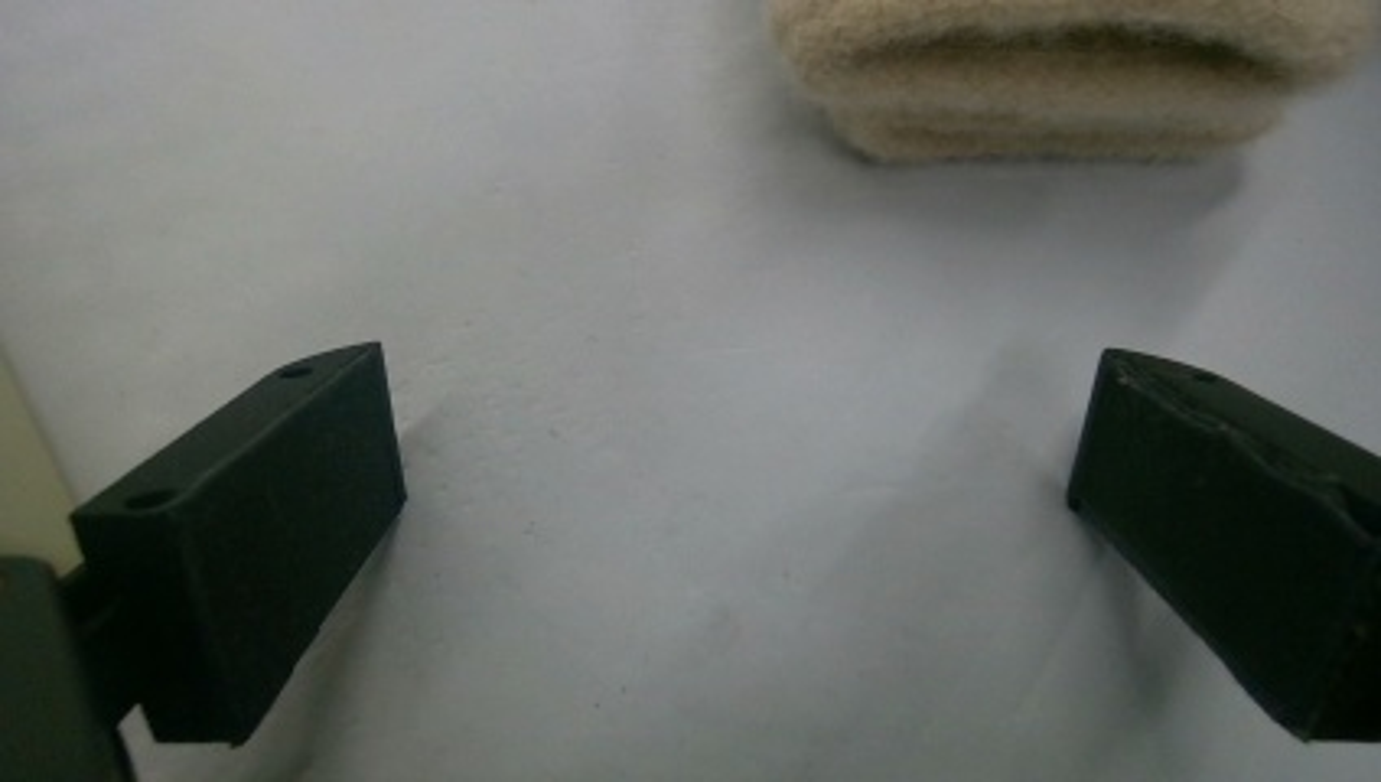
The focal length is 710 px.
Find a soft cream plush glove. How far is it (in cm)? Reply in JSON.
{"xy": [1148, 79], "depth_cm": 9.7}
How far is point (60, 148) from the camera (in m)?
0.120
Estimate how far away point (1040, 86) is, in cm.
9.9
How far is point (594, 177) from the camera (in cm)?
12.0
